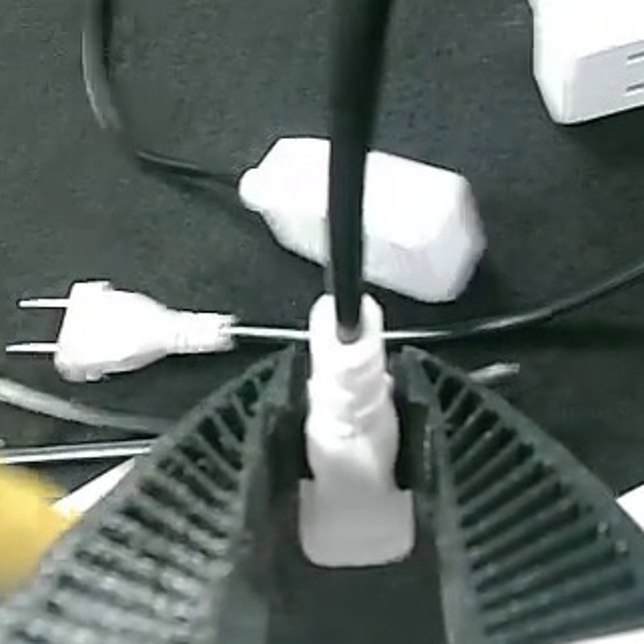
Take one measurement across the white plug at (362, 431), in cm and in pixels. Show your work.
True span ≈ 1.2 cm
Edge pixels: (305, 431), (398, 431)
Span in the image = 398 − 305 = 93 px
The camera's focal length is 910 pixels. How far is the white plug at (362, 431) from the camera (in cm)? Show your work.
Depth = focal length × true span / span in the image = 910 × 1.2 / 93 = 11.7 cm
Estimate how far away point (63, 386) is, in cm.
22.8
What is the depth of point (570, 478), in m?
0.10
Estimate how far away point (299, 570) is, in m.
0.20
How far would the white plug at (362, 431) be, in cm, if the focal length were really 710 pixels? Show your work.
Depth = focal length × true span / span in the image = 710 × 1.2 / 93 = 9.2 cm
